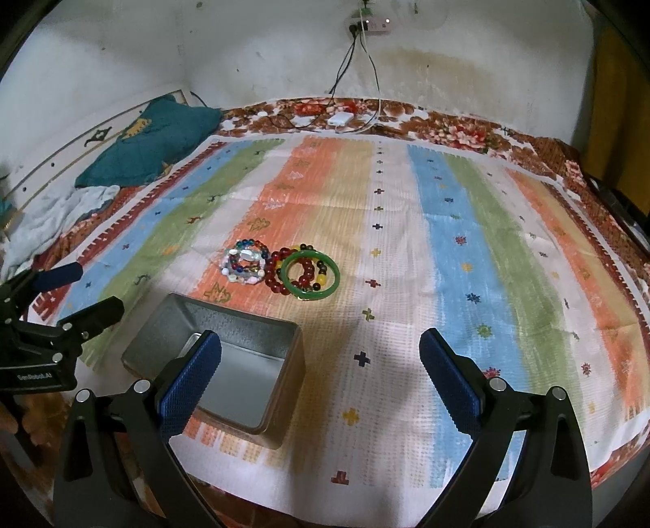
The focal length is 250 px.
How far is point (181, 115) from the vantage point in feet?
2.548

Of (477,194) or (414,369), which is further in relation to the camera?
(477,194)

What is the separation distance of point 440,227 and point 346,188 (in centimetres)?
20.1

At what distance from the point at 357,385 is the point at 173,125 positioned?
103.9 centimetres

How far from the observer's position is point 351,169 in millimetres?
551

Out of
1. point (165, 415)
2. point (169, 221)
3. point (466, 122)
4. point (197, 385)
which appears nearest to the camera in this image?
point (165, 415)

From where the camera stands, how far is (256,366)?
225 mm

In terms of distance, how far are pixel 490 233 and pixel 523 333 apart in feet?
0.684

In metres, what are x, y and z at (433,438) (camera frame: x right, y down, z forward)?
(0.096, 0.150, 0.165)

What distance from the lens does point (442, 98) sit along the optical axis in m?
0.804

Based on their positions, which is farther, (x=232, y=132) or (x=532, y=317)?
(x=232, y=132)

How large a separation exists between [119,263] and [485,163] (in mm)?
977

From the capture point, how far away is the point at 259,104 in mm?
980

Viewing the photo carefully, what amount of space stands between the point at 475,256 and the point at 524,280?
0.305 feet

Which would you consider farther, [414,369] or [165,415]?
[414,369]

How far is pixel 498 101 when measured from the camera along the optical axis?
0.713 metres

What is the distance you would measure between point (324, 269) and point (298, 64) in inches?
40.88

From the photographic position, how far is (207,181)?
54.3 centimetres

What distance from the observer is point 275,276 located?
1.059ft

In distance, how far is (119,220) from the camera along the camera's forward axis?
449 millimetres

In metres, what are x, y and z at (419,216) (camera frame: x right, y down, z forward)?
(0.164, -0.086, 0.405)

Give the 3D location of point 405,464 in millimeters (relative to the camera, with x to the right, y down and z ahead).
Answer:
(67, 163, 149)

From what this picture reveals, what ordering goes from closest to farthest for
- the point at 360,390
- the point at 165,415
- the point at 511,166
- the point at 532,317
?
the point at 165,415, the point at 360,390, the point at 532,317, the point at 511,166
